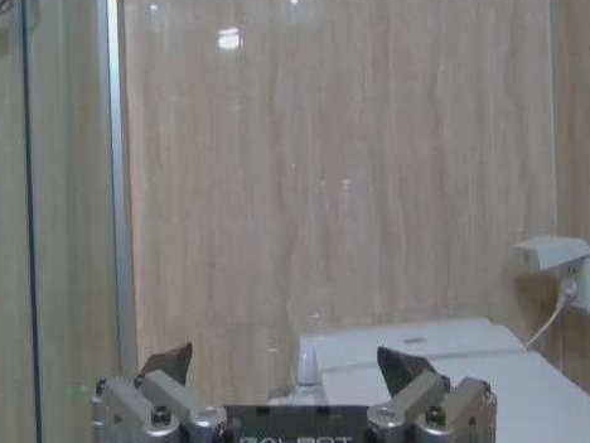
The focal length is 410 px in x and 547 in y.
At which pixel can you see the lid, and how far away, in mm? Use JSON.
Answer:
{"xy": [567, 428], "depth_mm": 575}

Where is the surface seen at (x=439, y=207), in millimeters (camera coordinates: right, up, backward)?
(344, 24, -1005)

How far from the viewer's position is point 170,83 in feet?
3.065

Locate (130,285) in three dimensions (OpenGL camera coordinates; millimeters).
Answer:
(-363, -107, -864)

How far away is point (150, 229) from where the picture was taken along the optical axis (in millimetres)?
901

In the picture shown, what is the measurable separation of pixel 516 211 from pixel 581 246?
15.8cm

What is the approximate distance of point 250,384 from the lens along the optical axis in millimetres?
889

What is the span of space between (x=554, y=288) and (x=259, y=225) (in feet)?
2.412

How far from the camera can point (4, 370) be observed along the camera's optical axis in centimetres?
44.3

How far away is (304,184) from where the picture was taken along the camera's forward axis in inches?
37.53

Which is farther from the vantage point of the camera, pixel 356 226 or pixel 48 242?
pixel 356 226

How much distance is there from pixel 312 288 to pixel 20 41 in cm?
65.1

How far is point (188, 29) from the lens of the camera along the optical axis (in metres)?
0.947

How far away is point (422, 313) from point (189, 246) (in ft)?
1.837

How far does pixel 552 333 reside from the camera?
39.73 inches

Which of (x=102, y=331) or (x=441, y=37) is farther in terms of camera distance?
(x=441, y=37)

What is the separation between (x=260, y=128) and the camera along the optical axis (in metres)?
0.951

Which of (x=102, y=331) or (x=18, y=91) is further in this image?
(x=102, y=331)
